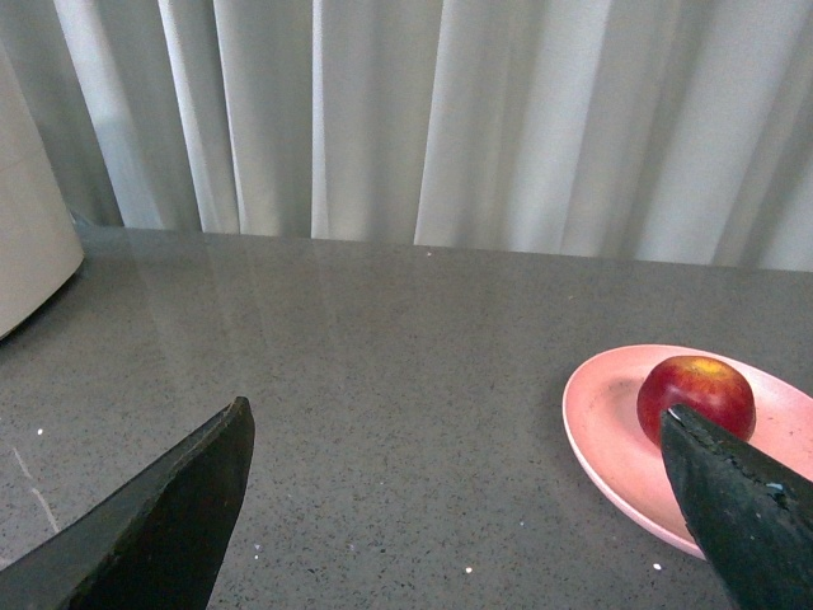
To push the apple away from the gripper, which side of it should your hand go on, right or left, as seen from the camera?

left

I want a half-size crop that excludes the apple. Which half do I discard, left or right?

right

Turned upside down by a half turn, would the image show the plate at (611, 445) in its left half?

yes

